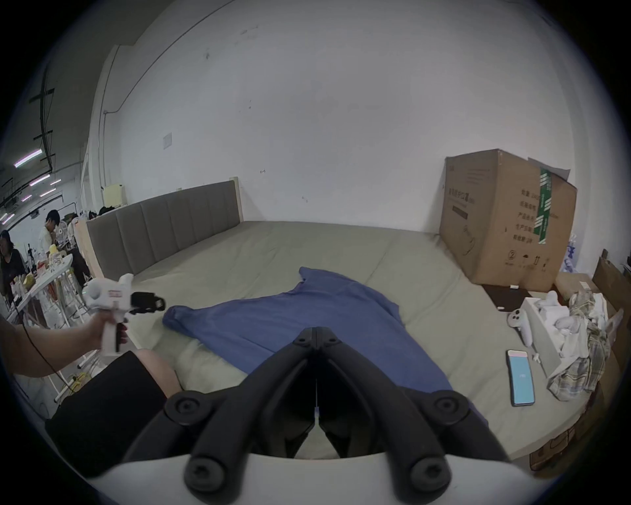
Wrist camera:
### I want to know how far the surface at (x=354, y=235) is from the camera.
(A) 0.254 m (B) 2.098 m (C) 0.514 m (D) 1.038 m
D

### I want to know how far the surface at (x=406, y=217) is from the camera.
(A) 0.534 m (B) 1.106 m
B

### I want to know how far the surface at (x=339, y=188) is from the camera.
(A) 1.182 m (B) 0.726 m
A

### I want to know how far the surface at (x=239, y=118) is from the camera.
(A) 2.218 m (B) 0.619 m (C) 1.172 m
C

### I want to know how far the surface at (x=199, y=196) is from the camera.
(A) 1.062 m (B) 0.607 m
A

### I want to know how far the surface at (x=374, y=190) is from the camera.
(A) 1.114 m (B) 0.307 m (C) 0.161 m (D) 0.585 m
A

